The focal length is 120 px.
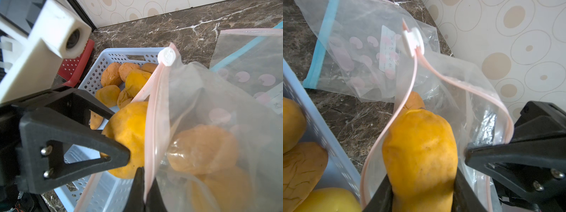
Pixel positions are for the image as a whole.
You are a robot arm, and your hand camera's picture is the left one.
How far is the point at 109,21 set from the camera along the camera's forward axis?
0.681 meters

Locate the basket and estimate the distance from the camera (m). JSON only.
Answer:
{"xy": [131, 49], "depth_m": 0.322}

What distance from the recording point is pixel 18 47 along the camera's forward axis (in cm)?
8.7

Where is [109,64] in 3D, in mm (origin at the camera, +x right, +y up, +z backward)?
(-100, 122, -380)

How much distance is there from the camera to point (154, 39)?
43.3 cm

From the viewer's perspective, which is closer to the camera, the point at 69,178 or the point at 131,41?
the point at 69,178

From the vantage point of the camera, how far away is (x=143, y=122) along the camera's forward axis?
106mm

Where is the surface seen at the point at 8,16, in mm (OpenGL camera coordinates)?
(-87, 55, -80)

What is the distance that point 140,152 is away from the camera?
10.3 cm

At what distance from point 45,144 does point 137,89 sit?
17.3cm

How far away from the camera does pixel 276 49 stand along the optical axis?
237 mm

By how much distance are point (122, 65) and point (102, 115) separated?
0.233m

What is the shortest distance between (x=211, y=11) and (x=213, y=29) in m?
0.084

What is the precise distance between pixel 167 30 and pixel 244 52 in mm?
256

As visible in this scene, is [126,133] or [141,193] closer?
[141,193]

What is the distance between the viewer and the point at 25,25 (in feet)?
0.267

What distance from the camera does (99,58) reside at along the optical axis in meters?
0.381

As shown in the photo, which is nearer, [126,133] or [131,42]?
[126,133]
